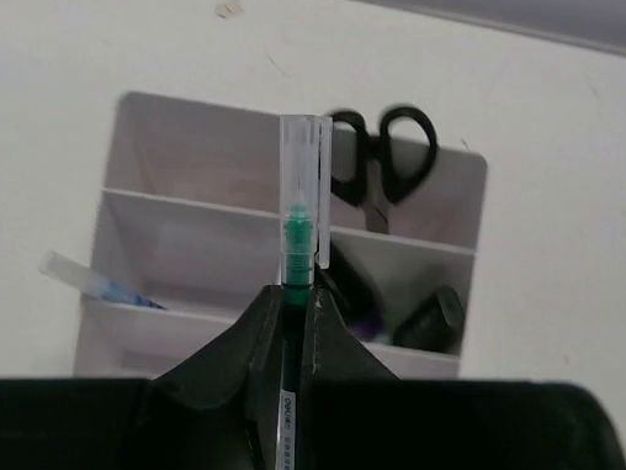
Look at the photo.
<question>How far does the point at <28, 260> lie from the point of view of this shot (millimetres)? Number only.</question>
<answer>333</answer>
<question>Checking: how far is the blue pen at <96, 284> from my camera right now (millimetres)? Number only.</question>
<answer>228</answer>
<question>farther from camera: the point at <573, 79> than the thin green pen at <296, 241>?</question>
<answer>Yes.</answer>
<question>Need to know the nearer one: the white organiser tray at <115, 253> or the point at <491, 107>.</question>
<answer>white organiser tray at <115, 253></answer>
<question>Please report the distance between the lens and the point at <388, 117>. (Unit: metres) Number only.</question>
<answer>0.234</answer>
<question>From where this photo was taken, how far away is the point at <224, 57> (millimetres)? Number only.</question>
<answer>451</answer>
